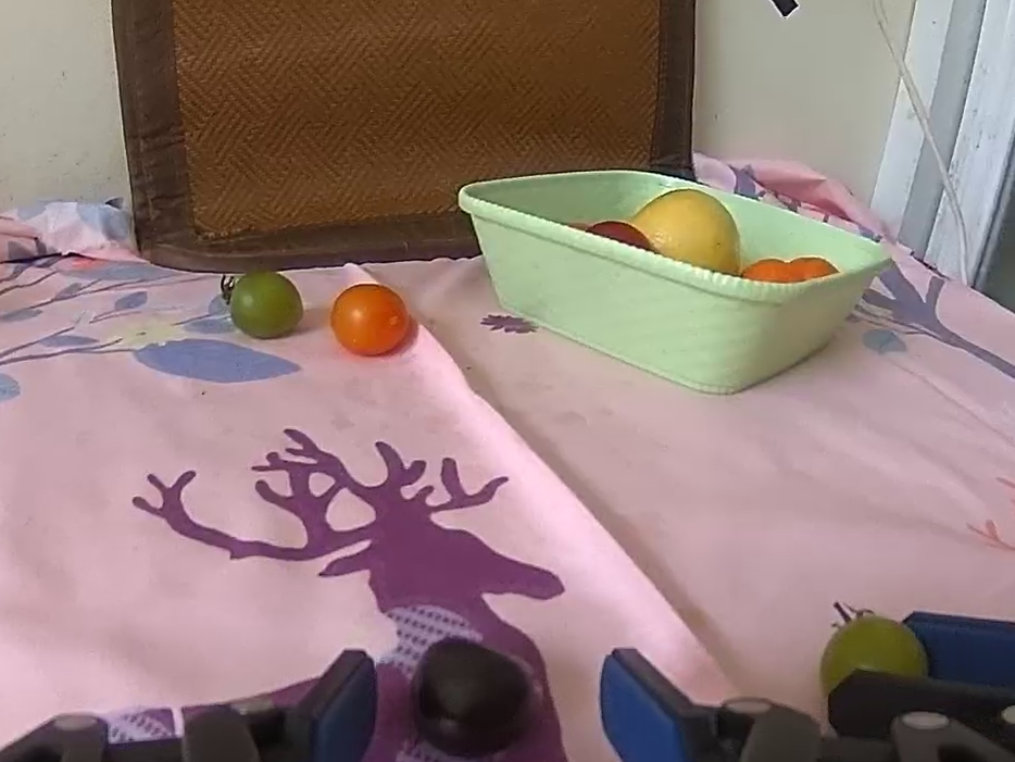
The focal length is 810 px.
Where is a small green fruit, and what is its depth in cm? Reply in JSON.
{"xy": [266, 304], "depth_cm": 31.2}
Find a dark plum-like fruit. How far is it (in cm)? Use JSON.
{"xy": [473, 698], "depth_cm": 15.5}
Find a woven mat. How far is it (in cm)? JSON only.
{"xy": [405, 16], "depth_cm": 43.8}
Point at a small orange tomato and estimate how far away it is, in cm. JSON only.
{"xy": [370, 321], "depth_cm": 30.4}
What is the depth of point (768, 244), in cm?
41.7
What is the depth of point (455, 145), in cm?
49.5
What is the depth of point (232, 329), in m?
0.328
